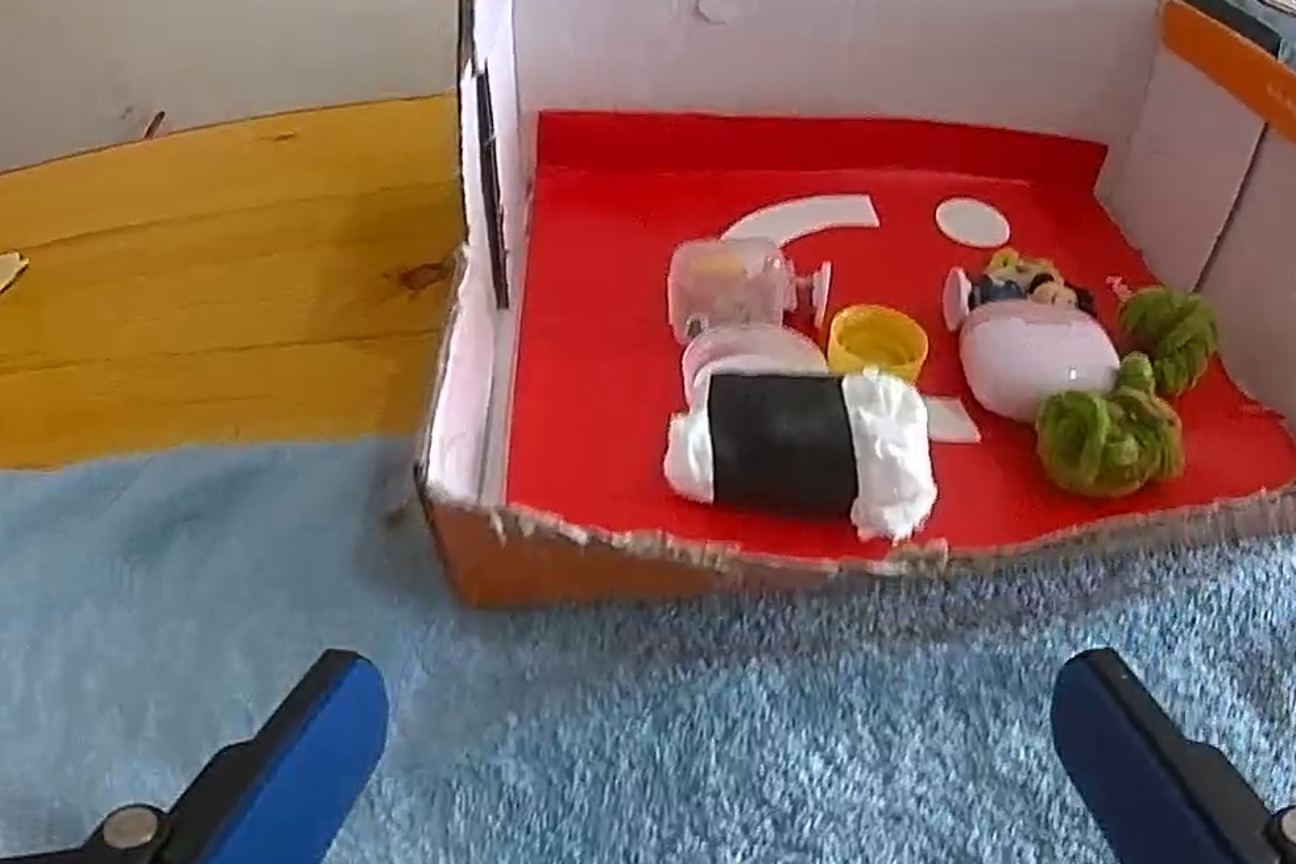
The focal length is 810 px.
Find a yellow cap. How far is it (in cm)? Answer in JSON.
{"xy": [876, 339], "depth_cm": 25.1}
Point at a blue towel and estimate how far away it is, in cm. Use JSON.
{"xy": [716, 829], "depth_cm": 15.3}
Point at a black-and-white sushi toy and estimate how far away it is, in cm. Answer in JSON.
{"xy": [794, 450], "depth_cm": 19.2}
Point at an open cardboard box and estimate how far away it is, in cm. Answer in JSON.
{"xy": [848, 17], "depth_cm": 28.9}
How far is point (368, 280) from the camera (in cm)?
27.9
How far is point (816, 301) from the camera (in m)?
0.253
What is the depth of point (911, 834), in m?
0.155
